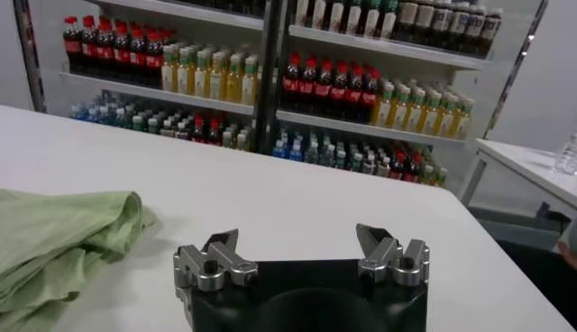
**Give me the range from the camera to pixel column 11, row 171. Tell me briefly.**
The camera depth at pixel column 11, row 171 is 0.45 m.

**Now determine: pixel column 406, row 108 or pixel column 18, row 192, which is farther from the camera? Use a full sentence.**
Ranking pixel column 406, row 108 and pixel column 18, row 192 by depth, the farther comes out as pixel column 406, row 108.

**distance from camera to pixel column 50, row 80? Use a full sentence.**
The estimated depth of pixel column 50, row 80 from the camera is 1.31 m.

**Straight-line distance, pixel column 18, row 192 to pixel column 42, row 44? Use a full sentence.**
Measured in 3D, the distance from pixel column 18, row 192 to pixel column 42, row 44 is 1.21 m.

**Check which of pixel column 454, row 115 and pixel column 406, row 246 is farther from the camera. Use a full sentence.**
Out of pixel column 454, row 115 and pixel column 406, row 246, the one further from the camera is pixel column 454, row 115.

